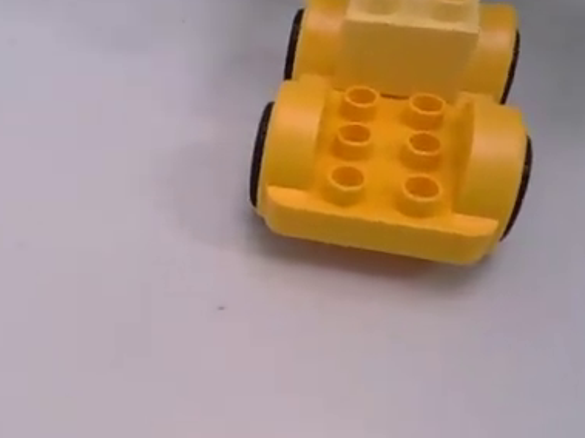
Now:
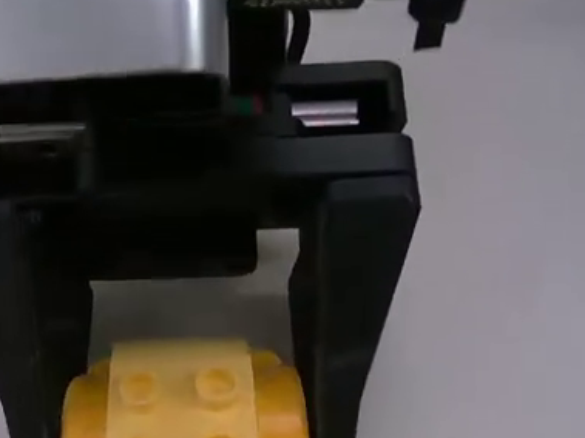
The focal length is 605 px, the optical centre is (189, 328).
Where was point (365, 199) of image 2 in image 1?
out of view
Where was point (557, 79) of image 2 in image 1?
out of view
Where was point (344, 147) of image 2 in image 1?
out of view
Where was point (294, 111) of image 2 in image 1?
out of view
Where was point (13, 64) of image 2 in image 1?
out of view
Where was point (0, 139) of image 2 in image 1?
out of view
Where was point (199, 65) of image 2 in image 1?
out of view
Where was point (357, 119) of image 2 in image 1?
out of view
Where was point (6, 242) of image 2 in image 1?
out of view
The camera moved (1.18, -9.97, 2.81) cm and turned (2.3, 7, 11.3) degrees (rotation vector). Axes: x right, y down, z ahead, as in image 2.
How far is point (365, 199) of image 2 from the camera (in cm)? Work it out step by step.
In image 1: out of view, so can't triangulate
Estimated depth ≈ 12.2 cm
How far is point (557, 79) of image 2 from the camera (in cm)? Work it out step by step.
In image 1: out of view, so can't triangulate
Estimated depth ≈ 26.5 cm
